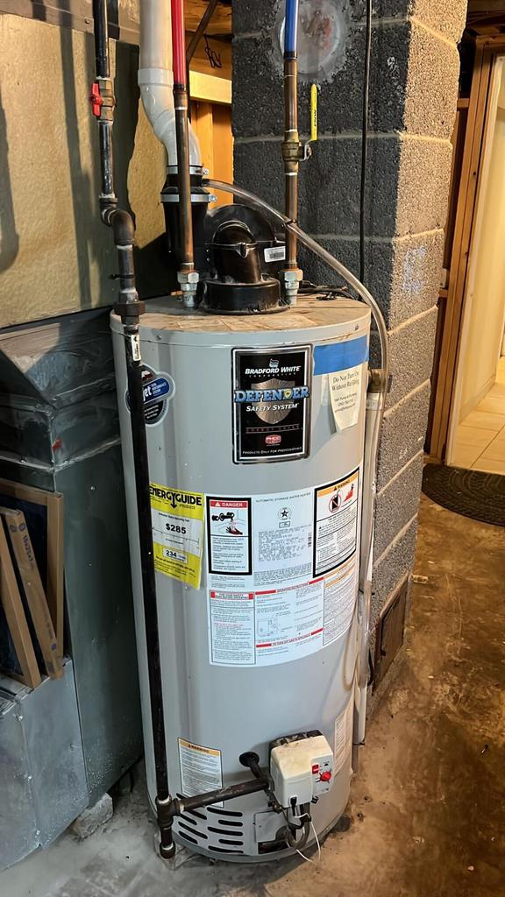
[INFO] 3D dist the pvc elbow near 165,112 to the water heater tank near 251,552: 0.9 m
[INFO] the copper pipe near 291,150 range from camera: 2.0 m
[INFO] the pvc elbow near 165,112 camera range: 1.9 m
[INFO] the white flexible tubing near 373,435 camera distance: 2.1 m
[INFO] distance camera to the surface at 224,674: 1.9 m
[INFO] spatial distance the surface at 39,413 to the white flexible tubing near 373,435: 0.7 m
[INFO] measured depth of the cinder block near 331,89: 2.1 m
